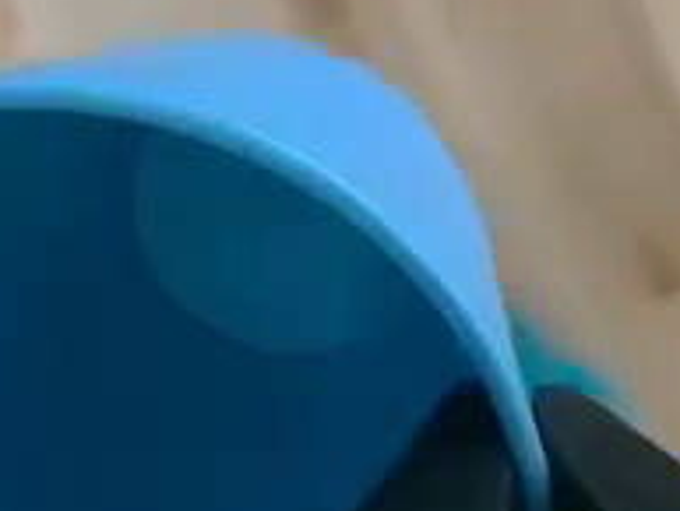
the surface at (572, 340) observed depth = 406 mm
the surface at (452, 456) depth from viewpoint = 87 mm
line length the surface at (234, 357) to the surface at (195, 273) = 14 mm
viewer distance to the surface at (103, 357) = 156 mm
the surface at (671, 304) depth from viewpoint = 405 mm
